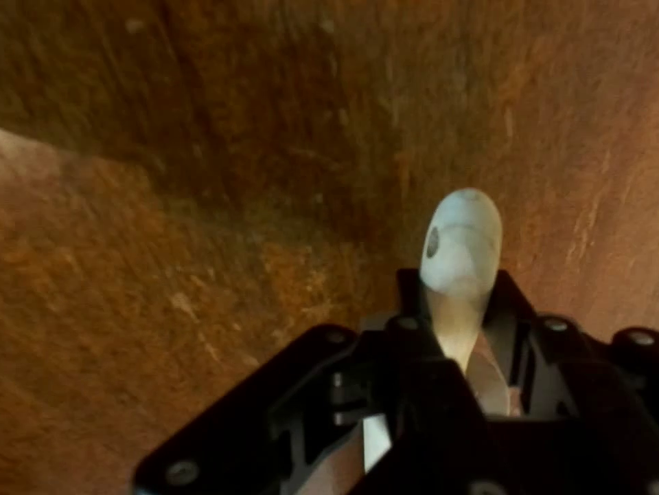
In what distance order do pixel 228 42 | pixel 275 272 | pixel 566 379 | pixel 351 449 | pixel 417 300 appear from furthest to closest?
pixel 351 449
pixel 275 272
pixel 417 300
pixel 228 42
pixel 566 379

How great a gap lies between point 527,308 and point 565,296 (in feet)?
0.452

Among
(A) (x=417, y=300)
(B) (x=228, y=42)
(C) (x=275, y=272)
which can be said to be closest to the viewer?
(B) (x=228, y=42)

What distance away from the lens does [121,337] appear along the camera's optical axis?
156mm

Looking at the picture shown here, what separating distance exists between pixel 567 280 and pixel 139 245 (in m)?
0.201

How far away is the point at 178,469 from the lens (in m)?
0.082

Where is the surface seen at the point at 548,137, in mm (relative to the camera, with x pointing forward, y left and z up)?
(176, -78, 40)

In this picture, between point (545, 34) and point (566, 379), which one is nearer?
point (566, 379)

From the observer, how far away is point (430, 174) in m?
0.165

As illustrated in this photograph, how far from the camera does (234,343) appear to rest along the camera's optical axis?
0.580 ft

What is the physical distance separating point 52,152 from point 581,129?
16.9 cm

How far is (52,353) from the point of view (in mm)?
149

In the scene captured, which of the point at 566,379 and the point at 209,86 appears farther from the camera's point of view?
the point at 209,86

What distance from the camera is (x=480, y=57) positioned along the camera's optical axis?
0.145 m

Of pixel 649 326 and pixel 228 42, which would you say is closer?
pixel 228 42

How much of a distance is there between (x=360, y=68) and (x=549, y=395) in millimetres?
92

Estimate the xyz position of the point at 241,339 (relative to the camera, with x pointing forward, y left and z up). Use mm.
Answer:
(178, 30, -32)

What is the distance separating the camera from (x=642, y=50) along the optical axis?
169 mm

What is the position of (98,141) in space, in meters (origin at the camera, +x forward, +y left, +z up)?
(0.119, 0.053, 0.024)

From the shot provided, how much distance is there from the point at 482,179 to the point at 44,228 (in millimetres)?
135

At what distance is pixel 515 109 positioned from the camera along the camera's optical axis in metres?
0.162

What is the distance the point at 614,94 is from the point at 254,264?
0.464ft

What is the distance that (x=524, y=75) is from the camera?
156 millimetres
